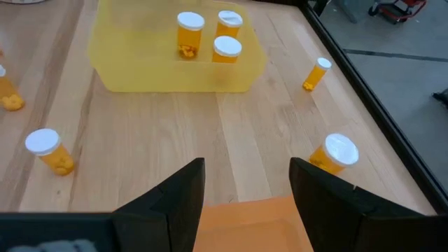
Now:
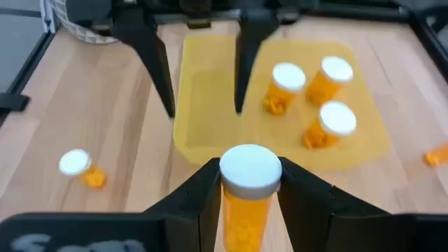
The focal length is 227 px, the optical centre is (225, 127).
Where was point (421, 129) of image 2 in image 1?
[303, 69]
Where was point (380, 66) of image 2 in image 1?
[275, 31]
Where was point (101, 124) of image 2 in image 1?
[20, 63]
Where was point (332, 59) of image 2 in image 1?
[227, 11]
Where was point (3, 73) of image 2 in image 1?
out of view
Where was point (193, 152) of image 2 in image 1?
[108, 67]
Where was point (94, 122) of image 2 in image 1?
[12, 60]
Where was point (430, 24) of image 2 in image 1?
[312, 6]
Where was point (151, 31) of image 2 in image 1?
moved
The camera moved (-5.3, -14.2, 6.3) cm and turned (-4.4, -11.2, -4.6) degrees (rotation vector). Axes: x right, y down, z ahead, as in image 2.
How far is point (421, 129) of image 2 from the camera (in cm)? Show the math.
Same point in image 1: (303, 69)
Lens distortion: small
Without the rotation = (303, 69) rotated by (4.4, 11.2, 4.6) degrees = (365, 53)
Parallax in y = 53 - 129 = -76 px
Pixels from centre = 53 - 127 = -74 px
Depth = (focal length · move down - pixels from centre · move ahead) / parallax = (227 · (-14.2) - (-74) · 6.3) / (-76) = (-3223.4 - (-466.2)) / (-76) = -2757.2 / (-76) = 36.3 cm
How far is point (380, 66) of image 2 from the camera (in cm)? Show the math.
Same point in image 1: (275, 31)
Lens distortion: small
Without the rotation = (275, 31) rotated by (4.4, 11.2, 4.6) degrees = (337, 9)
Parallax in y = 9 - 66 = -57 px
Pixels from centre = 9 - 127 = -118 px
Depth = (focal length · move down - pixels from centre · move ahead) / parallax = (227 · (-14.2) - (-118) · 6.3) / (-57) = (-3223.4 - (-743.4)) / (-57) = -2480 / (-57) = 43.5 cm
